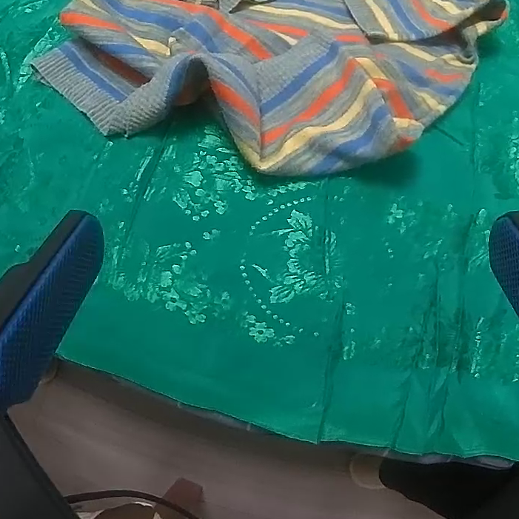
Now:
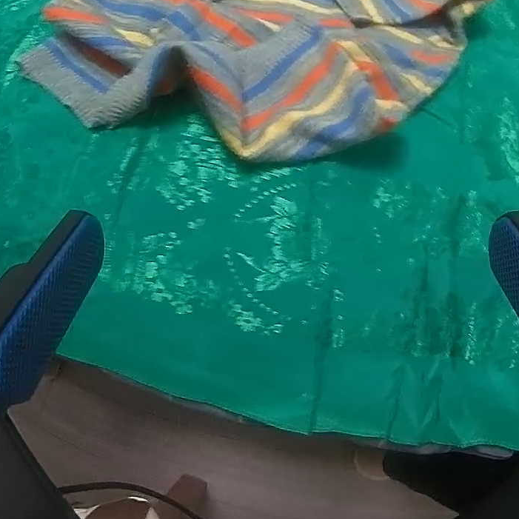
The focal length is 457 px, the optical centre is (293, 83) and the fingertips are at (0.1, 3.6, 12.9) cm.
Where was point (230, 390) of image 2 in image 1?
[239, 399]
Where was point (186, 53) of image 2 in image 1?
[206, 65]
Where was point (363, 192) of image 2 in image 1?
[376, 208]
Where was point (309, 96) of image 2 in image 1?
[325, 112]
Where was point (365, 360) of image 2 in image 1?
[373, 372]
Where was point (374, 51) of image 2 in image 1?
[389, 68]
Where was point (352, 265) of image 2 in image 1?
[364, 279]
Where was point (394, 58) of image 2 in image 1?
[408, 76]
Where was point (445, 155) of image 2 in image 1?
[456, 174]
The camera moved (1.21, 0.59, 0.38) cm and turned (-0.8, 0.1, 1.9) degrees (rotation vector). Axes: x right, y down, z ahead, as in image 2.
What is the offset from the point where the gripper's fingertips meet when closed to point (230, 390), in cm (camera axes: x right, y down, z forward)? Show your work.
Match in image 1: (239, 399)
Lens distortion: too large to triangulate
Depth by eye ≈ 23.3 cm
Right of the camera ≈ -3.9 cm
Down from the camera ≈ 18.9 cm
From the fingertips = (right, down, depth) − fingertips = (-3.9, 18.9, 23.3) − (0.1, 3.6, 12.9) = (-4.0, 15.3, 10.4) cm
Between the fingers? no
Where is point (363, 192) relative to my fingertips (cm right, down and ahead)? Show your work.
Match in image 1: (376, 208)
Lens distortion: too large to triangulate
Depth by eye ≈ 29.8 cm
Right of the camera ≈ 4.7 cm
Down from the camera ≈ 7.3 cm
From the fingertips = (right, down, depth) − fingertips = (4.7, 7.3, 29.8) − (0.1, 3.6, 12.9) = (4.6, 3.7, 16.9) cm
Between the fingers? no
